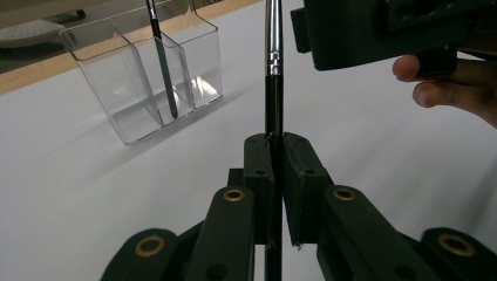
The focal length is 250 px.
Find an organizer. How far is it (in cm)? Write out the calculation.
Pixel: (137, 77)
Opposite edges: (92, 90), (215, 27)
Size in pixels = sqrt((215 - 92)^2 + (90 - 27)^2) = 138 px
Actual size: about 13.0 cm
Distance = focal length * actual size / size in pixels = 250 * 13.0 / 138 = 23.6 cm
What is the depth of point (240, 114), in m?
0.295
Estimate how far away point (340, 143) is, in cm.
26.7
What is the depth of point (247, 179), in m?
0.072
